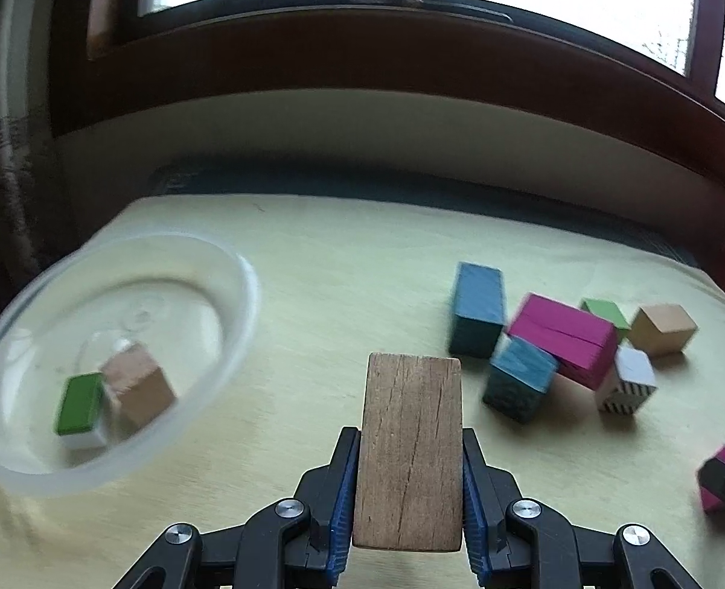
**Question:** does the surface at (543,400) sit further than 14 cm away from the lens
Yes or no?
**Answer:** yes

**Question:** the depth at the surface at (696,427) (centimetres)? Round it. Leave out the unit.
**Answer:** 16

**Question:** If you stretched a string from the surface at (283,35) straight to the surface at (430,134), how long would it be (centimetres)? Round it. Leave out the unit.
**Answer:** 23

**Question:** Please give distance of the surface at (424,387) from the surface at (381,434). Use centimetres. Round it. Leave out the unit.
**Answer:** 2

**Question:** Is the surface at (430,134) farther from the camera than the surface at (381,434)? Yes or no?
**Answer:** yes

